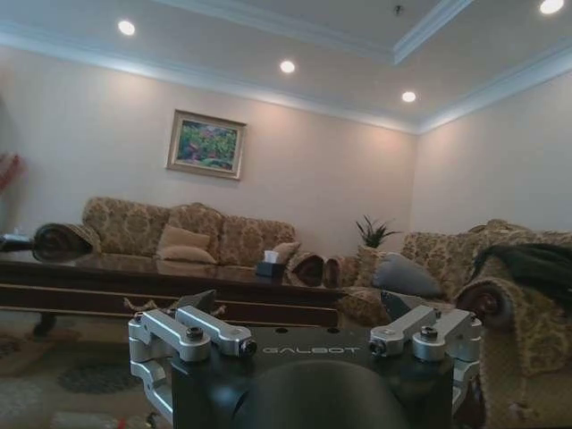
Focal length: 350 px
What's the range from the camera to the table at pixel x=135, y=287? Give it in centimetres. Somewhere near 159.1 cm.
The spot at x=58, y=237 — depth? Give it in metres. About 2.608 m from the camera.
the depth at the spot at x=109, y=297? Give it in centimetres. 156.5 cm from the camera.
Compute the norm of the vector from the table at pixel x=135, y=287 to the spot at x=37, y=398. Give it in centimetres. Approximately 54.3 cm.
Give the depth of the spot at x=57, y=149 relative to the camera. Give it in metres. Its depth is about 3.471 m.
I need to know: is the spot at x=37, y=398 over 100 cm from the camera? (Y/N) Y
